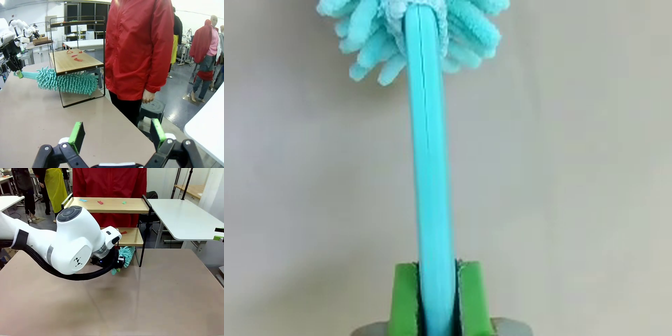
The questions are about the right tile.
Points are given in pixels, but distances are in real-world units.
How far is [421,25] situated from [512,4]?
0.645 ft

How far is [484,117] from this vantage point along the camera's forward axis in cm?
30.0

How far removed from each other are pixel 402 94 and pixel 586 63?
134 millimetres

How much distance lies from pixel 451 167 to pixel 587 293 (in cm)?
13.0

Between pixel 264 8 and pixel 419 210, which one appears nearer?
pixel 419 210

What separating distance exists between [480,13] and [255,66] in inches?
6.38

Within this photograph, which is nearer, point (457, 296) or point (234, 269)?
point (457, 296)

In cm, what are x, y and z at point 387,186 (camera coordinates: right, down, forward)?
(-3.5, 1.1, 27.9)

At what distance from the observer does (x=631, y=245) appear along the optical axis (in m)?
0.331

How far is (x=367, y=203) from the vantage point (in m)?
0.275

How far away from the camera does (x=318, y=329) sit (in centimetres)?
26.2

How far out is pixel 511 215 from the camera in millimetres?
302

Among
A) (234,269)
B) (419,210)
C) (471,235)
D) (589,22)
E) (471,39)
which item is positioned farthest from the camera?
(589,22)

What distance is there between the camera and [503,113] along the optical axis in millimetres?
304

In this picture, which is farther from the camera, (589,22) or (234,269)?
(589,22)

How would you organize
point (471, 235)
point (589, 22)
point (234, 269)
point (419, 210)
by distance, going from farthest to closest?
point (589, 22), point (471, 235), point (234, 269), point (419, 210)

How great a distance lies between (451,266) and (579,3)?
263 mm

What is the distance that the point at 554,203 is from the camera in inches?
12.29

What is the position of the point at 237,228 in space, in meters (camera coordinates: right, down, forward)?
(-0.116, 0.034, 0.251)

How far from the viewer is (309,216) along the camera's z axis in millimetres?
264

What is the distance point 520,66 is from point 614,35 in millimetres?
86

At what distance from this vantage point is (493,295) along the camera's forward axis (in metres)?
0.296

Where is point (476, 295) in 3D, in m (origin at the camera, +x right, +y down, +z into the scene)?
(0.008, 0.034, 0.127)
